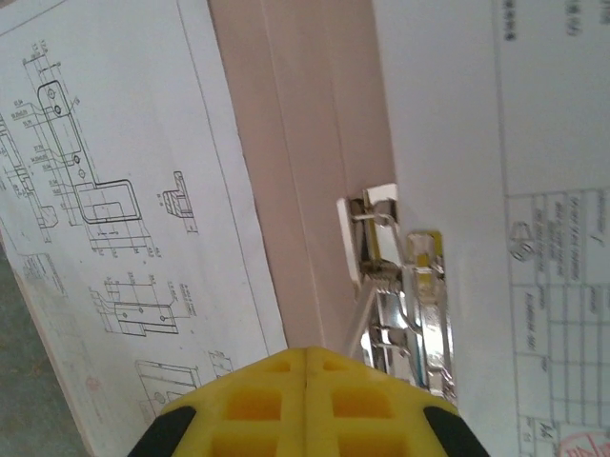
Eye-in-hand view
metal fastener visible: yes
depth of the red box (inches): not visible
3D distance between the spot at pixel (51, 227) and the spot at pixel (401, 102) (inches): 8.4
